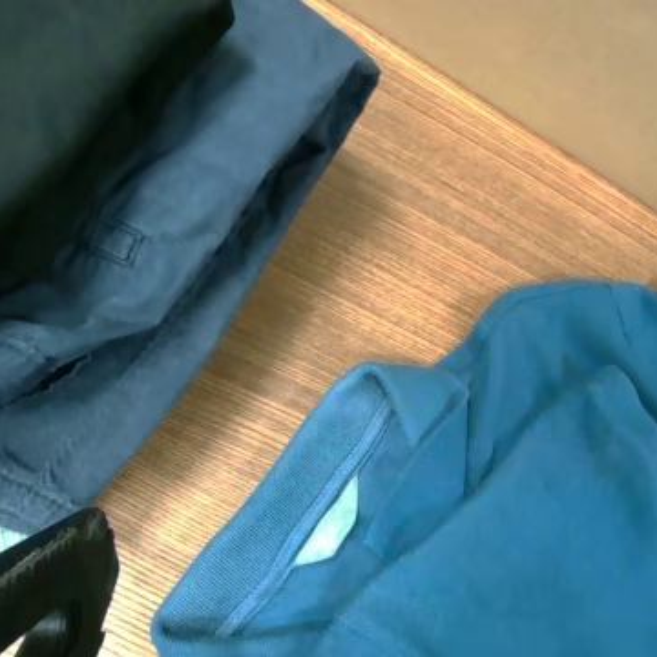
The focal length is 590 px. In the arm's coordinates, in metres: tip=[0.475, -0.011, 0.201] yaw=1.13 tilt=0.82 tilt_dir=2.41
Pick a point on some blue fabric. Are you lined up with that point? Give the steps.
Blue fabric: at (6, 429)
Where the gripper would land, going straight down: (275, 528)
Error right in the picture ~ -0.102 m
Error up in the picture ~ 0.033 m
Picture right, in the arm's axes = (cos(yaw), sin(yaw)) = (cos(1.13), sin(1.13)) = (0.427, 0.904)
Picture up, in the arm's axes = (-sin(yaw), cos(yaw)) = (-0.904, 0.427)
Move = error right * picture right + error up * picture up = -0.102 * (0.427, 0.904) + 0.033 * (-0.904, 0.427) = (-0.073, -0.078) m
New position = tip + move = (0.475, -0.011) + (-0.073, -0.078) = (0.402, -0.089) m
Length of the move = sqrt((-0.073)**2 + (-0.078)**2) = 0.107 m
Lined up (within 0.02 m)? 0.107 >= 0.02, so no
